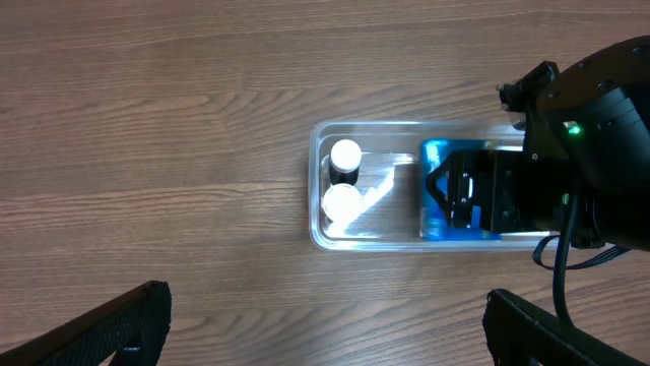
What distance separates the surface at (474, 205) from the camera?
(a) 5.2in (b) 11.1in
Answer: b
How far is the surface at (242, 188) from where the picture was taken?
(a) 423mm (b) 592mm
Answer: a
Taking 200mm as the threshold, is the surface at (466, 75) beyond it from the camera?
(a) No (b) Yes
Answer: b
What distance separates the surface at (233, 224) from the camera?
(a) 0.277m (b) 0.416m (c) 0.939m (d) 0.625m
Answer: b
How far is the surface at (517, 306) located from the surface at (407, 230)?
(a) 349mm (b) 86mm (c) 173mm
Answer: a
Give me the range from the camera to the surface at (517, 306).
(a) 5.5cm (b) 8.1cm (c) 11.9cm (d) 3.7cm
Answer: b
